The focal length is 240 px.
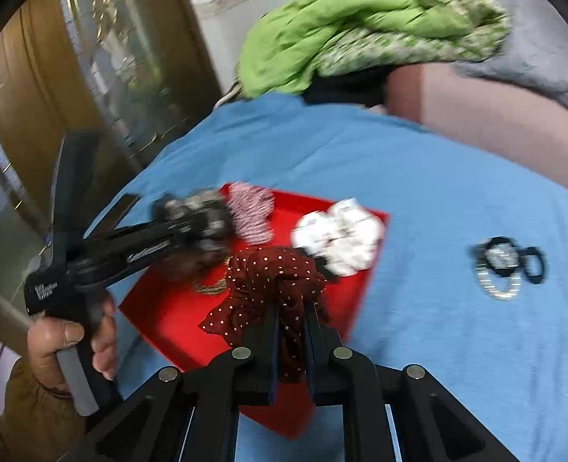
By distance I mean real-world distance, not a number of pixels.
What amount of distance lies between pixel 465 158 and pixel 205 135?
0.626m

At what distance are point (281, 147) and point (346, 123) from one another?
169mm

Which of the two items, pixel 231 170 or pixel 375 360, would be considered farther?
pixel 231 170

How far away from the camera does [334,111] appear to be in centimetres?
53.6

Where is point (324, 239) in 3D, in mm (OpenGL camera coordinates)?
(40, -8, -236)

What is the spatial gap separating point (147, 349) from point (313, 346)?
23.7cm

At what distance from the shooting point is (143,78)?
0.731m

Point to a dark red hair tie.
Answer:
(272, 283)

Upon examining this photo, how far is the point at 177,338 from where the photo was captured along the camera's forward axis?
0.219 metres

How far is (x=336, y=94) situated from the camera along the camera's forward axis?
1.881ft

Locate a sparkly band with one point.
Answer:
(504,268)

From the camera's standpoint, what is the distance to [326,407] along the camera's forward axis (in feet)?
0.500

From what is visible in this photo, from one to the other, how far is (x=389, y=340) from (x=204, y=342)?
0.179m

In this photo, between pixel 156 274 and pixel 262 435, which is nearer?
pixel 262 435

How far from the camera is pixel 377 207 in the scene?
0.991 feet

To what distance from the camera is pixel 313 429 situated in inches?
5.54

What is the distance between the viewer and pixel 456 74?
1.119ft

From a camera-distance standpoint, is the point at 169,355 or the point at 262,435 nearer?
the point at 262,435

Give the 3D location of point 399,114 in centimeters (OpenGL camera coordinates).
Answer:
(28.4, 29.4, -49.1)
